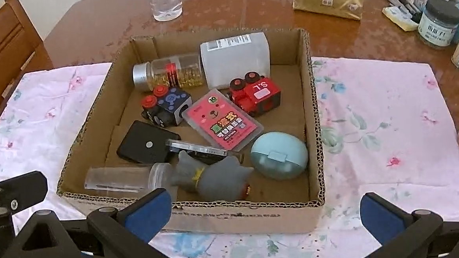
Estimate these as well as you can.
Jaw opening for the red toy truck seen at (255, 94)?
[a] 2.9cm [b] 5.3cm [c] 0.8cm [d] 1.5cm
[b]
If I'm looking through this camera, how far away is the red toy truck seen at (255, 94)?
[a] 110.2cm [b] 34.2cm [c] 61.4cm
[b]
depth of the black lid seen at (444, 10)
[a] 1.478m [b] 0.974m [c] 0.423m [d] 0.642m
[c]
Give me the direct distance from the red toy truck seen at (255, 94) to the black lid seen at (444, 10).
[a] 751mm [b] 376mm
[b]
